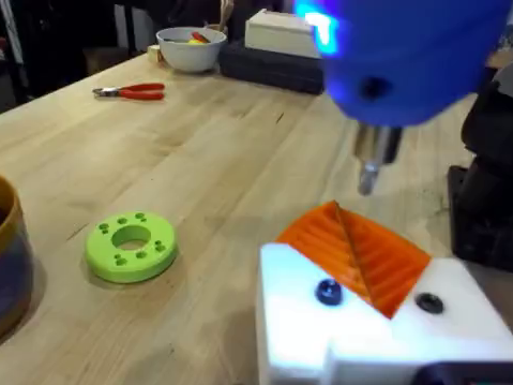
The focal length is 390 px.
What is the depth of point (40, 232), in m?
0.42
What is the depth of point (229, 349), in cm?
31.5
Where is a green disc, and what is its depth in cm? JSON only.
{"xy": [131, 245], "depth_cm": 40.3}
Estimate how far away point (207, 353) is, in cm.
31.1
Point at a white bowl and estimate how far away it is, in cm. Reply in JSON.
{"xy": [190, 48], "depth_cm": 80.7}
